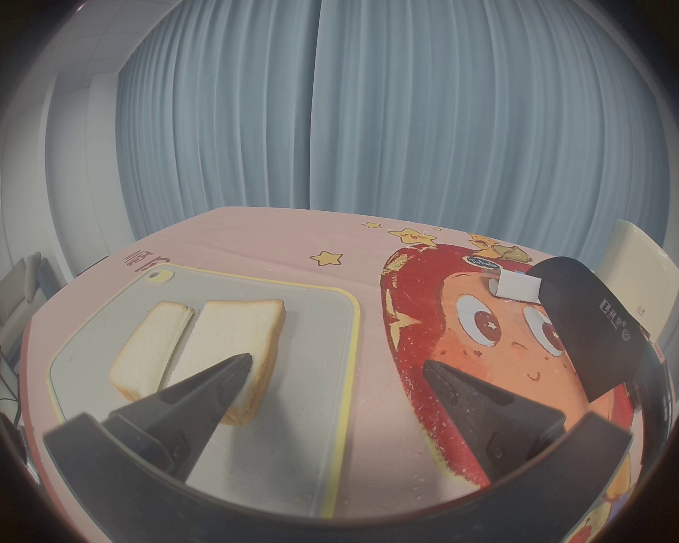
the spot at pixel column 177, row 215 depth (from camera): 122 centimetres
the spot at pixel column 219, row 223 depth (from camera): 31 centimetres
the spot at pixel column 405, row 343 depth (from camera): 11 centimetres
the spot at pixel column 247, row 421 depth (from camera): 6 centimetres
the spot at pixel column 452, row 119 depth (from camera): 51 centimetres
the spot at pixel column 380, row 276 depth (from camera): 18 centimetres
